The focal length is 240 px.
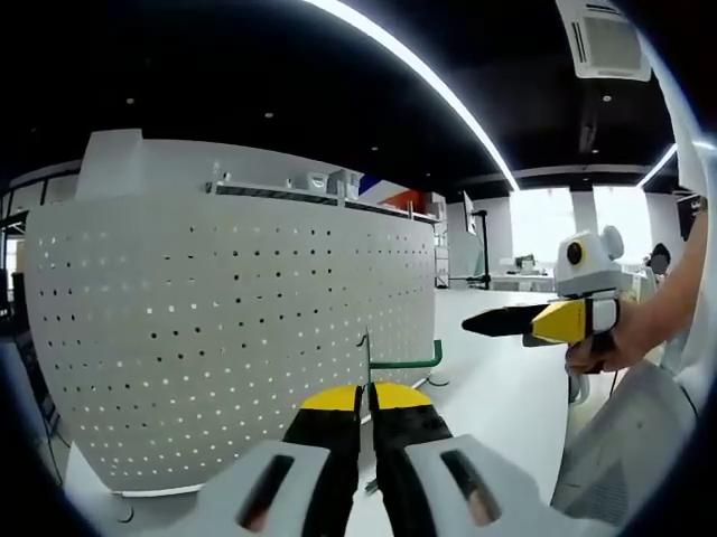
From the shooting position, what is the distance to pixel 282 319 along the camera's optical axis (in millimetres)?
272

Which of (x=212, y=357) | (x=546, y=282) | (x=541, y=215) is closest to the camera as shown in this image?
(x=212, y=357)

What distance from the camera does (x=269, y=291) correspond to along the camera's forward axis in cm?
25.9

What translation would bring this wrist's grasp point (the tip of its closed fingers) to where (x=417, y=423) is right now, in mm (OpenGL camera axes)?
(21, 0, 58)

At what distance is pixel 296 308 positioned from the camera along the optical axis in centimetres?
28.5

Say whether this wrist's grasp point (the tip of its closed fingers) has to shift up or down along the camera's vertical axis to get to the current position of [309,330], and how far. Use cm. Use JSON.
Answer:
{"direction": "down", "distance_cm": 2.4}

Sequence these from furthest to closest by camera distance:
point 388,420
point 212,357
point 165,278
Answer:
point 212,357
point 165,278
point 388,420

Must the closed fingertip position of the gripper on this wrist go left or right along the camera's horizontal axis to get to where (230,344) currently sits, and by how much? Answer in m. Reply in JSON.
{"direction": "left", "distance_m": 0.142}

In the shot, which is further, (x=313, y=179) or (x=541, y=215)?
(x=541, y=215)

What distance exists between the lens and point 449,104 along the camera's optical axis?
5.906ft

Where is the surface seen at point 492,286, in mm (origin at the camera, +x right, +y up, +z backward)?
(2026, -210, -3281)

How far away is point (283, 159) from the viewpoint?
2759mm

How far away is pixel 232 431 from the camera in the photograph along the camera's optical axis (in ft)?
0.699

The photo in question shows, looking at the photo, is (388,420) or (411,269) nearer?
(388,420)

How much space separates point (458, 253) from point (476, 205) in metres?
1.349

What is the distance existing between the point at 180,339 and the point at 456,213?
5638 mm

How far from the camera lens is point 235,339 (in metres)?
0.229

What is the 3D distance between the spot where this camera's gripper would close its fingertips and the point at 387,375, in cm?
33.0

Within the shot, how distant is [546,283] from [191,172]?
4695mm

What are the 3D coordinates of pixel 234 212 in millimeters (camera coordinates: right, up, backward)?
(-138, 67, -226)

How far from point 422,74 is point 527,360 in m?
2.093

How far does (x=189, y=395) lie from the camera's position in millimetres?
183

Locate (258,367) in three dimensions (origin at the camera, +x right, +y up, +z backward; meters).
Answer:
(-0.123, -0.112, -0.247)

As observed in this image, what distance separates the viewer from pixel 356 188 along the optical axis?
9.926 ft

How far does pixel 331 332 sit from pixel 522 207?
5879 mm

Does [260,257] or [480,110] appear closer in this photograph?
[260,257]

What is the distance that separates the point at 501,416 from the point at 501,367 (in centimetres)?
22.5
